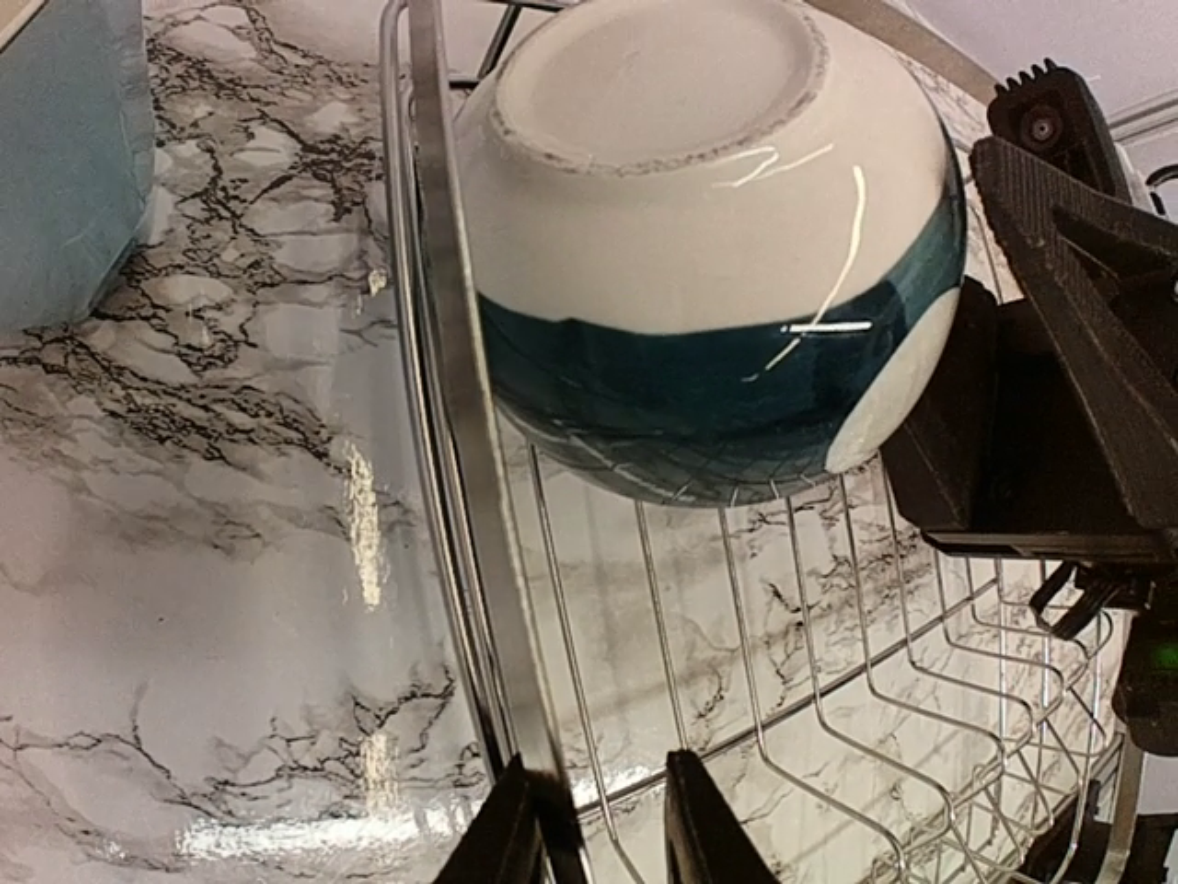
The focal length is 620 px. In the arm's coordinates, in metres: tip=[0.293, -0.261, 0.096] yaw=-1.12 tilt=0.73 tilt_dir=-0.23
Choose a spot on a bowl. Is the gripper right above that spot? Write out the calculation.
Bowl: at (750, 118)
Where the gripper would land: (455, 669)
Gap right in the image ≈ 0.009 m
Gap up in the image ≈ 0.100 m
Image right, in the arm's axes = (cos(yaw), sin(yaw)) = (cos(-1.12), sin(-1.12)) = (0.436, -0.900)
Image up, in the arm's axes = (-sin(yaw), cos(yaw)) = (0.900, 0.436)
Move = gap right × image right + gap up × image up = 0.009 × (0.436, -0.900) + 0.100 × (0.900, 0.436) = (0.094, 0.036) m
Target = tip + move = (0.293, -0.261) + (0.094, 0.036) = (0.387, -0.225) m
Distance to move = √(0.094² + 0.036²) = 0.101 m
Lined up (within 0.02 m)? 0.101 ≥ 0.02, so no
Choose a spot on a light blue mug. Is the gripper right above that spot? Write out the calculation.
Light blue mug: at (103, 166)
Where the gripper would land: (455, 669)
Gap right in the image ≈ -0.094 m
Gap up in the image ≈ 0.110 m
Image right, in the arm's axes = (cos(yaw), sin(yaw)) = (cos(-1.12), sin(-1.12)) = (0.436, -0.900)
Image up, in the arm's axes = (-sin(yaw), cos(yaw)) = (0.900, 0.436)
Move = gap right × image right + gap up × image up = -0.094 × (0.436, -0.900) + 0.110 × (0.900, 0.436) = (0.058, 0.133) m
Target = tip + move = (0.293, -0.261) + (0.058, 0.133) = (0.351, -0.128) m
Distance to move = √(0.058² + 0.133²) = 0.145 m
Lined up (within 0.02 m)? 0.145 ≥ 0.02, so no
